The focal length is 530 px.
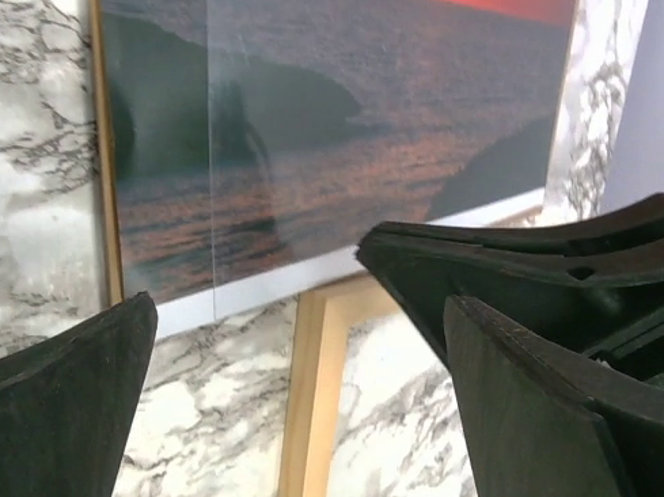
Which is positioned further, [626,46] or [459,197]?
[626,46]

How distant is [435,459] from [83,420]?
1.361ft

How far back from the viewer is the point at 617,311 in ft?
0.613

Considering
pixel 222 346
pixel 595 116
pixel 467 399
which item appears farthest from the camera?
pixel 595 116

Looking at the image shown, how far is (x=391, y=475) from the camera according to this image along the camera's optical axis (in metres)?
0.415

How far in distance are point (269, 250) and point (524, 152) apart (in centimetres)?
26.9

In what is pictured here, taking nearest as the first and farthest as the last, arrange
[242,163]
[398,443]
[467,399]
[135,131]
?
[467,399] → [135,131] → [242,163] → [398,443]

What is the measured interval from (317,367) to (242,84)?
149 millimetres

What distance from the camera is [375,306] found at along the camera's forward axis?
31.5cm

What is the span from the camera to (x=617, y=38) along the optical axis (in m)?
0.537

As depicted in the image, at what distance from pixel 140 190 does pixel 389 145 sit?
151mm

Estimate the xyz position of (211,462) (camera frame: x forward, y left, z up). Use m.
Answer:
(0.268, 0.061, -0.108)

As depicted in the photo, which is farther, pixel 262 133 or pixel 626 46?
pixel 626 46

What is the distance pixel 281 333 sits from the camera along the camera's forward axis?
28.3 centimetres

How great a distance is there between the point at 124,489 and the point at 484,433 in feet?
0.598

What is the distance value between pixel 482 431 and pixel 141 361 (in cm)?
8.7

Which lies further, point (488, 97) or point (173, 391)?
point (488, 97)

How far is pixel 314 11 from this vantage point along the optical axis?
0.789ft

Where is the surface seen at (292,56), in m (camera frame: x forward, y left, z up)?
(0.238, 0.018, 0.087)

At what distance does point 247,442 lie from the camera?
0.931 ft

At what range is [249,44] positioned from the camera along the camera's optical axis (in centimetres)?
22.1

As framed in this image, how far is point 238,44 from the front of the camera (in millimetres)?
217

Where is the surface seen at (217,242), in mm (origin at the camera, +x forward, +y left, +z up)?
(235, 51, 3)
